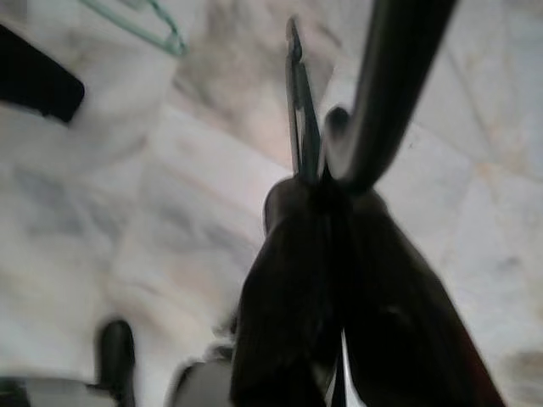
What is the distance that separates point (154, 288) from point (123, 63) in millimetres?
469

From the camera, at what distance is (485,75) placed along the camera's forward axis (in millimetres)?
735

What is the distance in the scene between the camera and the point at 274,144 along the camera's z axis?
67.4cm

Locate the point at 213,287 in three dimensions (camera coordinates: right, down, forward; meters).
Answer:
(-0.109, 0.164, 0.636)

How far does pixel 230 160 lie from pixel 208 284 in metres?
0.239

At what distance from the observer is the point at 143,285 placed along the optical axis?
2.096ft

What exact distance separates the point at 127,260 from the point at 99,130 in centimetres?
27.3

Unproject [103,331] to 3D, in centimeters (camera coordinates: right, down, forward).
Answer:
(-30.1, 23.5, 60.8)

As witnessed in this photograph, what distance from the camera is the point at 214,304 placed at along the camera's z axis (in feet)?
2.074

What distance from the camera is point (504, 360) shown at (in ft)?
2.080

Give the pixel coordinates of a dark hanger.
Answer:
(394, 77)

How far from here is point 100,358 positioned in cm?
59.2

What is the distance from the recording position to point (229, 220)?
654mm

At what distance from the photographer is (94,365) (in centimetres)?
62.3

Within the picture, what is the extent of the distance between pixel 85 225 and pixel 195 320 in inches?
10.99
